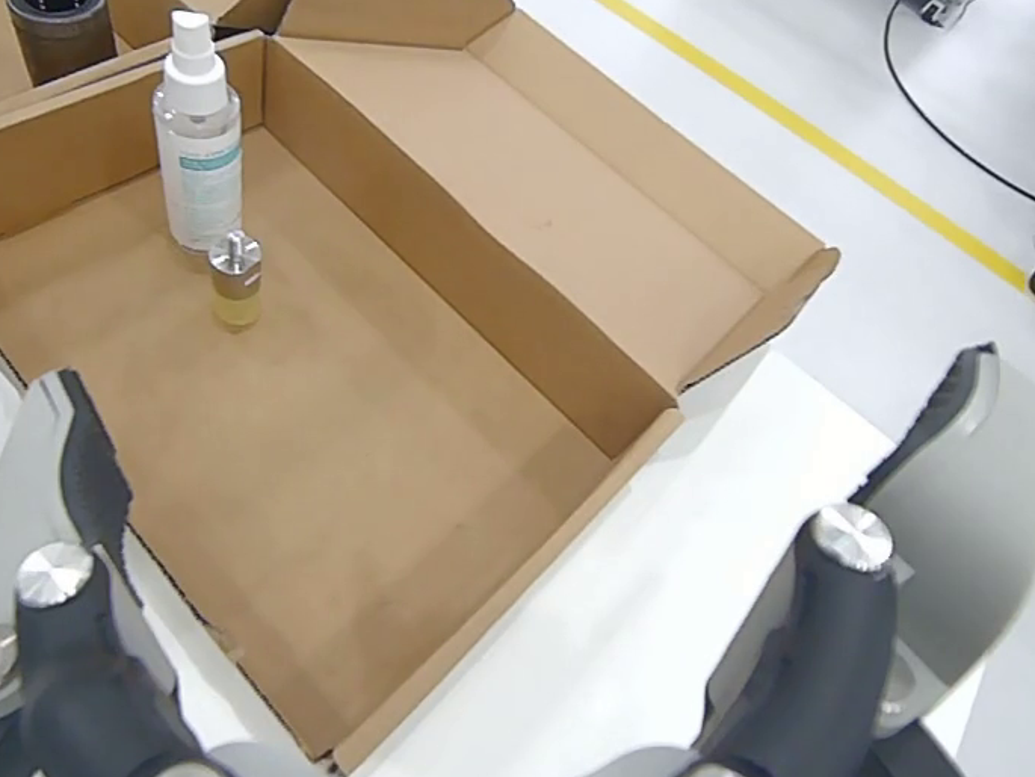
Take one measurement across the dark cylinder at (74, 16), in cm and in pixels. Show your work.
Real size ≈ 5.2 cm
Edge pixels: (16, 35), (110, 6)
Apparent size = √((110 - 16)² + (35 - 6)²) = 98 px
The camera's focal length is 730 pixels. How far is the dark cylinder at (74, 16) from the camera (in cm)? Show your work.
Distance from the camera = focal length · real size / apparent size = 730 · 5.2 / 98 = 38.7 cm
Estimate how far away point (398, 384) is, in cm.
39.7
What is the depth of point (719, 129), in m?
1.76
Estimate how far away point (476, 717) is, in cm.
31.8
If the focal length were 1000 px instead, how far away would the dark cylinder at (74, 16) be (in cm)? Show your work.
Distance from the camera = focal length · real size / apparent size = 1000 · 5.2 / 98 = 53.1 cm
